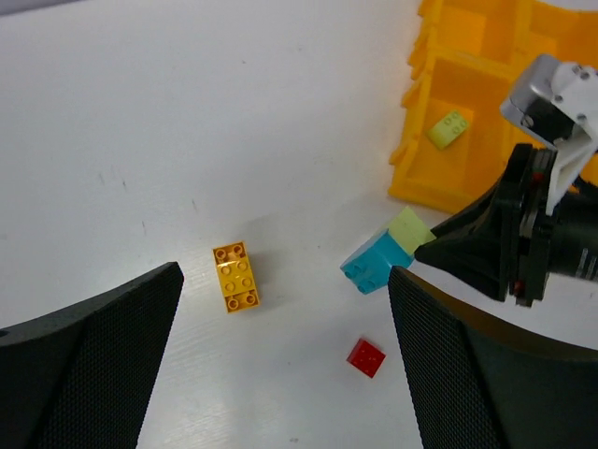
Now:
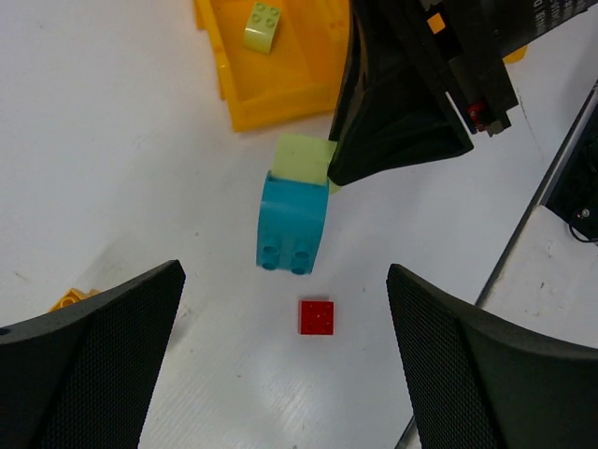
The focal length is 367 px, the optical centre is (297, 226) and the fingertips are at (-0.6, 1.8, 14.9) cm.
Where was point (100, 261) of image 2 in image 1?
[247, 224]
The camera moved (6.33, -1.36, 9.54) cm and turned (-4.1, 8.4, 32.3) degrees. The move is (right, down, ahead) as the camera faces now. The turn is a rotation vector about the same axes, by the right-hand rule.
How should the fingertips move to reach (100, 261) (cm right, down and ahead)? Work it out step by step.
In image 1: (247, 224)
Lens distortion: small
Corrected for the turn = (247, 224) rotated by (4.1, -8.4, -32.3) degrees = (193, 242)
Parallax in x = 193 − 100 = 93 px
Pixels from centre = 193 − 297 = -104 px
Depth = (focal length × move right − pixels from centre × move ahead) ÷ parallax = (367 × 6.33 − (-104) × 9.54) ÷ 93 = (2323.11 − (-992.16)) ÷ 93 = 3315.27 ÷ 93 = 35.6 cm
Right of the camera ≈ -19.3 cm
Down from the camera ≈ 3.4 cm
Offset = (right, down, depth) − fingertips = (-19.3, 3.4, 35.6) − (-0.6, 1.8, 14.9) = (-18.7, 1.6, 20.7) cm
Would closing now pinch that exact spot? no
